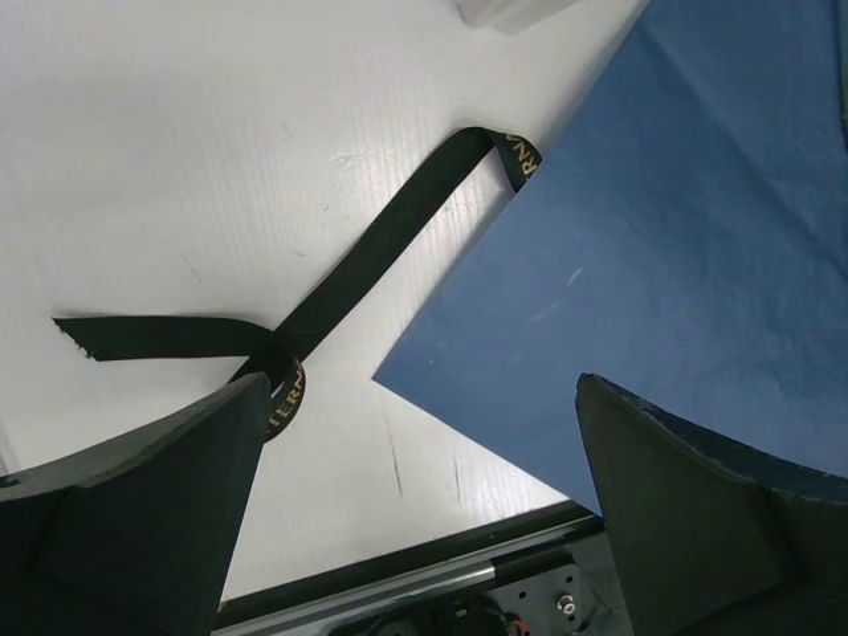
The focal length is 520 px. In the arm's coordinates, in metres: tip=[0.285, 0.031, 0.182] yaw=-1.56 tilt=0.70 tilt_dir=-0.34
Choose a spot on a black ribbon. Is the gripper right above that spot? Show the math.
Black ribbon: pixel (274, 351)
Where the gripper would land: (348, 292)
Offset right in the picture ≈ -0.043 m
Offset up in the picture ≈ -0.032 m
Picture right, in the arm's axes = (cos(yaw), sin(yaw)) = (cos(-1.56), sin(-1.56)) = (0.011, -1.000)
Picture up, in the arm's axes = (-sin(yaw), cos(yaw)) = (1.000, 0.011)
Move = offset right × picture right + offset up × picture up = -0.043 × (0.011, -1.000) + (-0.032) × (1.000, 0.011) = (-0.032, 0.043) m
New position = tip + move = (0.285, 0.031) + (-0.032, 0.043) = (0.253, 0.074) m
Distance to move = √((-0.032)² + 0.043²) = 0.054 m
Lined up (within 0.02 m)? 0.054 ≥ 0.02, so no
